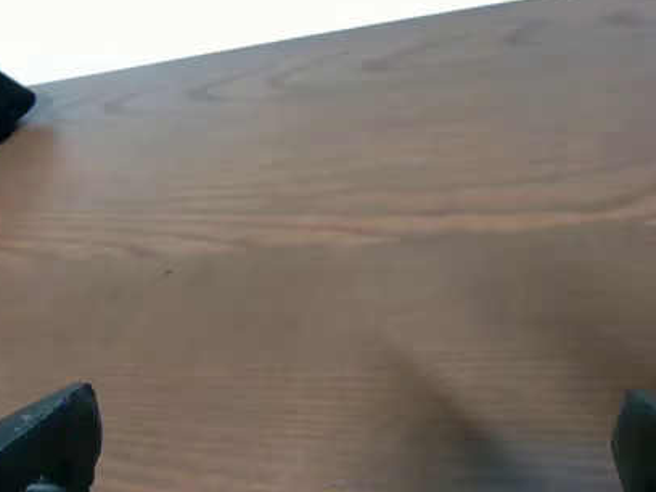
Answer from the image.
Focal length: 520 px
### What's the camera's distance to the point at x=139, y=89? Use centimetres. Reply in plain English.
Roughly 61.7 centimeters.

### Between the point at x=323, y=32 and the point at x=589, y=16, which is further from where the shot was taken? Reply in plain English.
The farther one is the point at x=323, y=32.

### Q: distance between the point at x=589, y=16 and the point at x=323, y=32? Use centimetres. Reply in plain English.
Around 28.2 centimeters.

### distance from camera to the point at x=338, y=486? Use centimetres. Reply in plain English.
The depth is 23.0 centimeters.

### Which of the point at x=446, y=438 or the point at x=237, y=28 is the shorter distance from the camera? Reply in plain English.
The point at x=446, y=438, I think.

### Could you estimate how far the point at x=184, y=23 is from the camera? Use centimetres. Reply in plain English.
It's 62.9 centimeters away.

